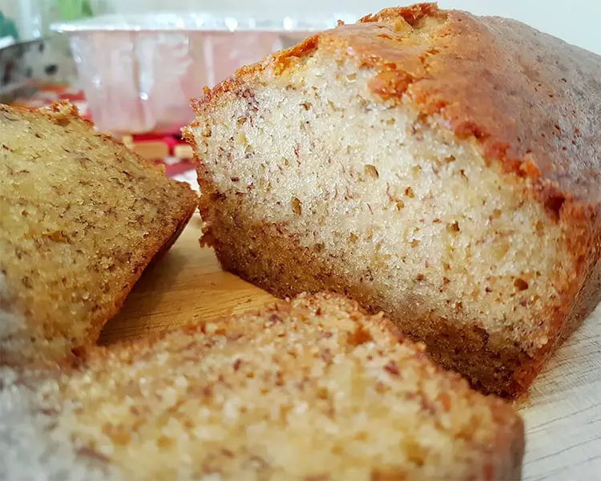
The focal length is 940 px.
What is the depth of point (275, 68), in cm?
22.5
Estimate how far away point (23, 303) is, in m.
0.202
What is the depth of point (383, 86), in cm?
20.7
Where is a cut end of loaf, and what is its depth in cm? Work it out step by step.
Position in the image: (382, 214)
Opposite edges: (203, 102), (558, 329)
Span in pixels = √((558 - 203)² + (329 - 102)²) = 421 px
Physical span ≈ 10.0 cm
Distance = focal length · physical span / span in pixels = 940 · 10.0 / 421 = 22.3 cm
